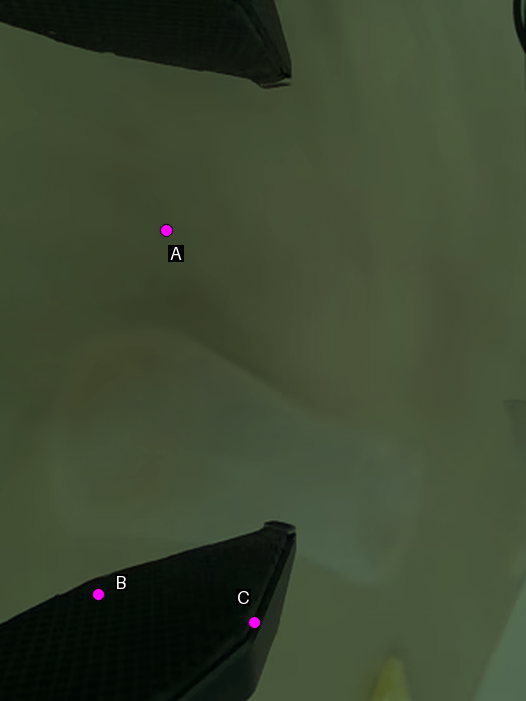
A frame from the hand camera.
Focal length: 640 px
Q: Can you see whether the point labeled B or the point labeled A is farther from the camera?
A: The point labeled A.
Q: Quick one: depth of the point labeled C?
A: 0.082 meters.
